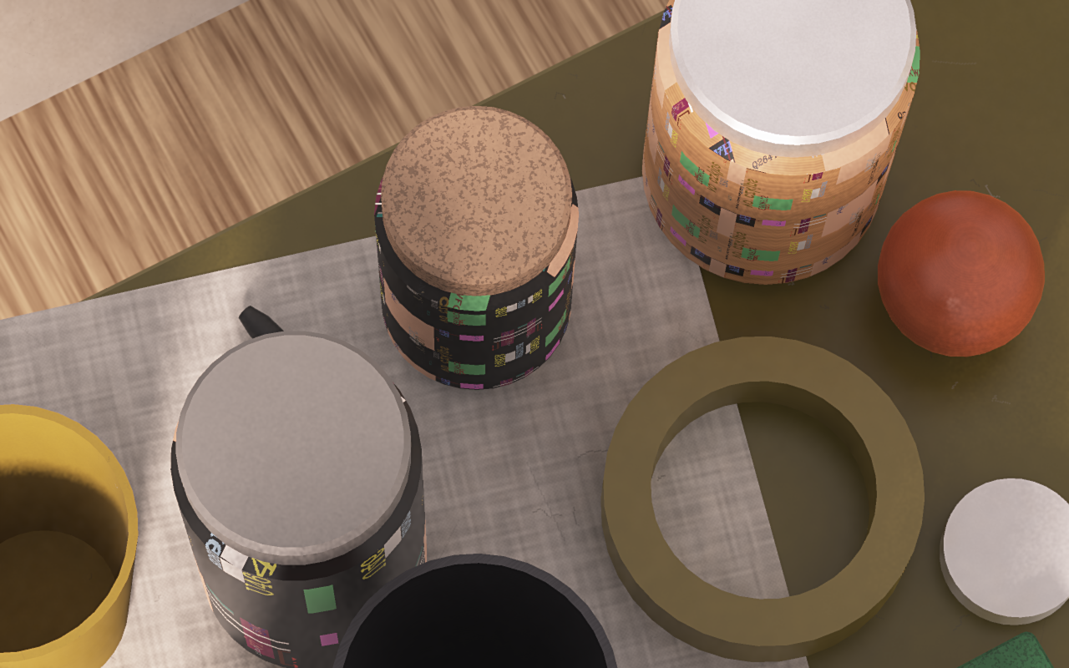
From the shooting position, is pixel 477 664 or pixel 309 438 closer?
pixel 309 438

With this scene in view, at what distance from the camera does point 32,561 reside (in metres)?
1.166

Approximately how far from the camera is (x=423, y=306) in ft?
3.661

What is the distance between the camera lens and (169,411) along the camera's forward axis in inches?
46.77

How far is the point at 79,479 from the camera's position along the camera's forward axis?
1.117 m

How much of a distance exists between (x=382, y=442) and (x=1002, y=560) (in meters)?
0.247

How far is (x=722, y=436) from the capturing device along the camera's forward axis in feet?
3.899

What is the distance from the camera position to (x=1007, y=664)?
1.135 m

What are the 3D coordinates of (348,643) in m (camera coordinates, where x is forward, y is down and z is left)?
(1.049, 0.094, 0.056)

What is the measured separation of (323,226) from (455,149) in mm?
122

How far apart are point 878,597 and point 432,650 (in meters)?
0.151

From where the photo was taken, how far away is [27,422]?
108.9 centimetres

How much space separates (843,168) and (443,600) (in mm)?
188

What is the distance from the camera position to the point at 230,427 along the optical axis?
1.031 metres

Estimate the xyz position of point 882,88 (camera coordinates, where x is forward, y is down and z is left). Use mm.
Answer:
(1087, -77, -110)

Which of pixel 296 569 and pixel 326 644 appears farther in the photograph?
pixel 326 644

